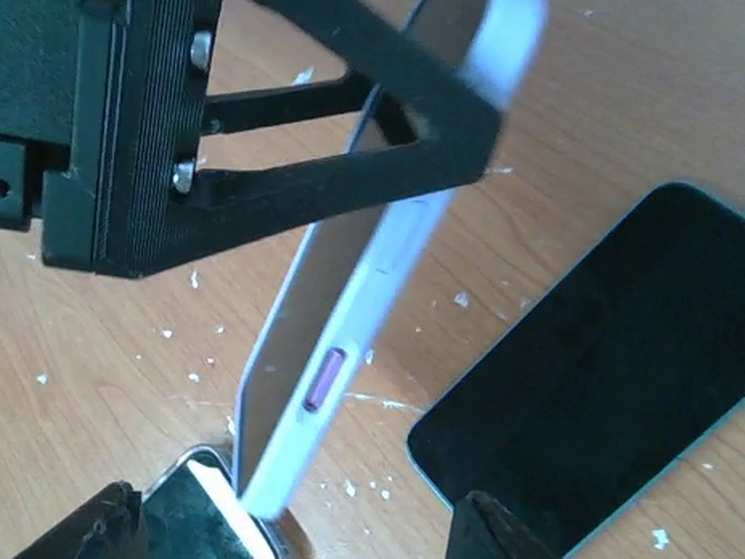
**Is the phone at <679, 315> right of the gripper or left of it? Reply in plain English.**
In this image, the phone at <679, 315> sits on the gripper's right.

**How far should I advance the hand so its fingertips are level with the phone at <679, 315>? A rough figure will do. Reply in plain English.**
The phone at <679, 315> lies ahead of the gripper tips, along the gripper axis, by 12 centimeters.

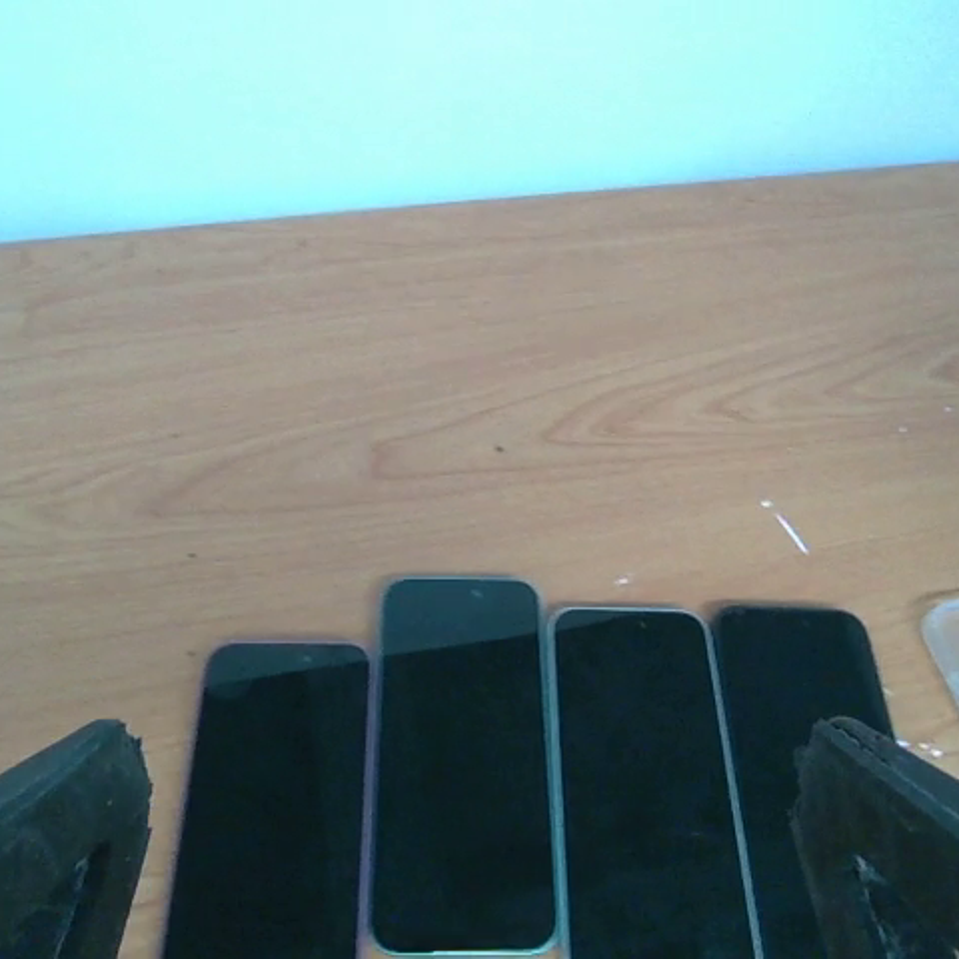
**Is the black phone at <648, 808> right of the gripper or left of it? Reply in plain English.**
In this image, the black phone at <648, 808> sits on the gripper's right.

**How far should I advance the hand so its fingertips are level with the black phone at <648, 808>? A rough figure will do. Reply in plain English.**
The black phone at <648, 808> lies ahead of the gripper tips, along the gripper axis, by 15 centimeters.

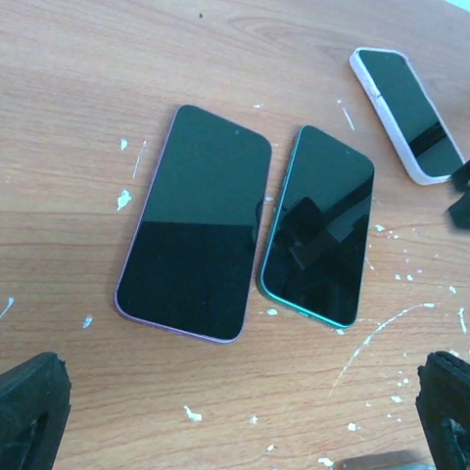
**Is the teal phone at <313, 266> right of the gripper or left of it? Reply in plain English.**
In this image, the teal phone at <313, 266> sits on the gripper's right.

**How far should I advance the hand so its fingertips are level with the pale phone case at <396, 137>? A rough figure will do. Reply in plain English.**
The pale phone case at <396, 137> lies ahead of the gripper tips, along the gripper axis, by 28 centimeters.

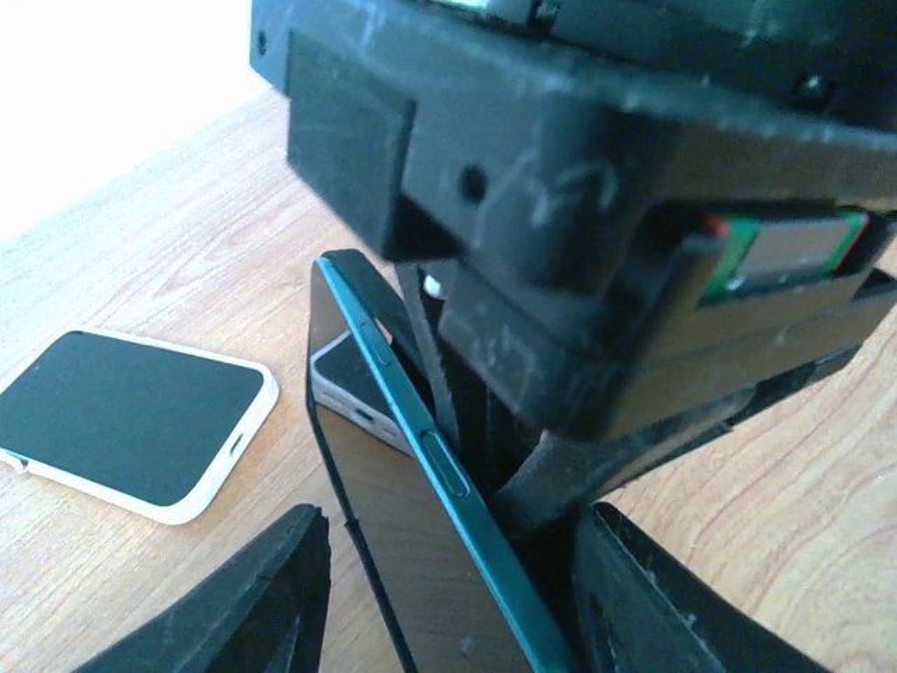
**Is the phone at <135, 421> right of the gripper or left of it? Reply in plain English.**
In this image, the phone at <135, 421> sits on the gripper's left.

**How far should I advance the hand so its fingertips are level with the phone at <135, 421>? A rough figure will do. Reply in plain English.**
The phone at <135, 421> lies ahead of the gripper tips, along the gripper axis, by 13 centimeters.

